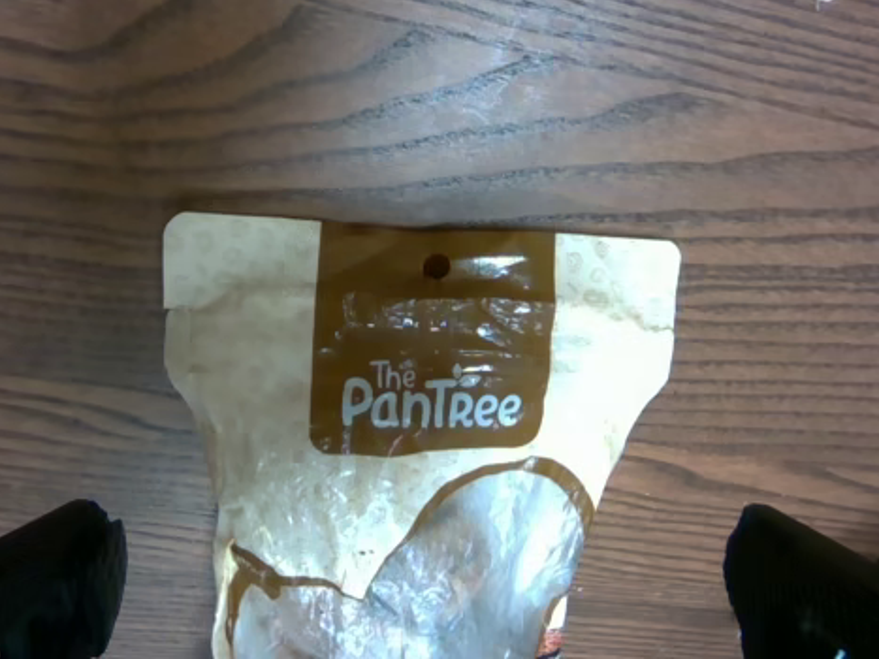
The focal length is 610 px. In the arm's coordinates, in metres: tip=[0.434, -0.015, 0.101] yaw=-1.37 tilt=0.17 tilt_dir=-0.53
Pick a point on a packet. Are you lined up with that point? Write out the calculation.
Packet: pixel (416, 369)
Spot straight below the gripper: (369, 349)
Gap right in the picture ≈ 0.013 m
Gap up in the picture ≈ -0.006 m
Picture right, in the arm's axes = (cos(yaw), sin(yaw)) = (cos(-1.37), sin(-1.37)) = (0.199, -0.980)
Picture up, in the arm's axes = (-sin(yaw), cos(yaw)) = (0.980, 0.199)
Move = gap right * picture right + gap up * picture up = 0.013 * (0.199, -0.980) + (-0.006) * (0.980, 0.199) = (-0.003, -0.014) m
Target = tip + move = (0.434, -0.015) + (-0.003, -0.014) = (0.431, -0.029) m
Length of the move = sqrt((-0.003)^2 + (-0.014)^2) = 0.014 m
Lined up (within 0.02 m)? 0.014 < 0.02, so yes
